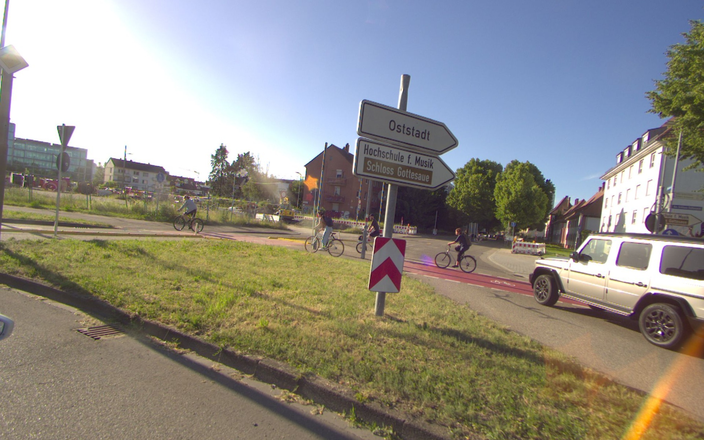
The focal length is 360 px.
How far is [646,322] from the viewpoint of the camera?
658 centimetres

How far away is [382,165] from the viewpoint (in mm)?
4945

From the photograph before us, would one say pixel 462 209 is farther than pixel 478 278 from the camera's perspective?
Yes

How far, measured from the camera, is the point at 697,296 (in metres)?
5.93

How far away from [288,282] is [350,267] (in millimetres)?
3571

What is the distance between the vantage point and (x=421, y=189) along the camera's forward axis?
214 inches

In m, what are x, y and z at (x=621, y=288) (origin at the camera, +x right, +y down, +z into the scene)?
(5.31, 1.12, 7.17)

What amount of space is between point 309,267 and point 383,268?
15.3 feet

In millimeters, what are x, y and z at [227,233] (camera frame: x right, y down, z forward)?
(-7280, 176, 20880)

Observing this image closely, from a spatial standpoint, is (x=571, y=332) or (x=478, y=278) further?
(x=478, y=278)

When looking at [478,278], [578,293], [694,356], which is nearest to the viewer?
[694,356]

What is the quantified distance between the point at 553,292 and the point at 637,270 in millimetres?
2012

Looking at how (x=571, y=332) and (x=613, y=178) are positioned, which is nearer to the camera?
(x=571, y=332)

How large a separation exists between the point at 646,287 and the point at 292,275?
7.00 metres

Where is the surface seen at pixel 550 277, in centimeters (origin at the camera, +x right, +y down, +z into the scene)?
(495, 114, 912)

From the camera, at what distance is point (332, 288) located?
7.12 m

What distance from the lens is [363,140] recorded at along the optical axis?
4.77 m

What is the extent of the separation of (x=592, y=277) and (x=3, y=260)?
11.3 meters

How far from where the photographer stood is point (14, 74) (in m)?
7.08

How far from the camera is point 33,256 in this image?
6.96 meters

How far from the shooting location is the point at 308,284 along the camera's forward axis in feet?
23.5

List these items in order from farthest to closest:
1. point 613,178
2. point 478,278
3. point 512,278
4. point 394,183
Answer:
point 613,178 > point 512,278 > point 478,278 > point 394,183

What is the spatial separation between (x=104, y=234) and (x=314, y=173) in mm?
51507
